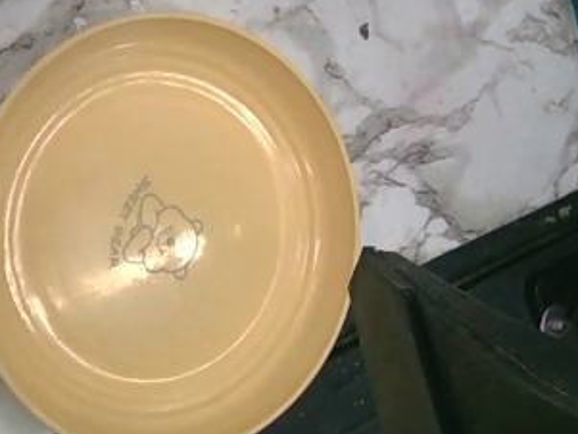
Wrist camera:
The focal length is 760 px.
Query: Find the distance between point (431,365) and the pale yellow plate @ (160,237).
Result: 249 millimeters
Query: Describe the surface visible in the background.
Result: It is a white surface with grey, marble-like veining.
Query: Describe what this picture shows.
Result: A round yellow plate printed with a small bear and the words "Sweet Bear" is seen over a white and grey marble-patterned surface, with dark gripper parts at the lower right.
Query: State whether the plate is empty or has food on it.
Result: The plate is empty.
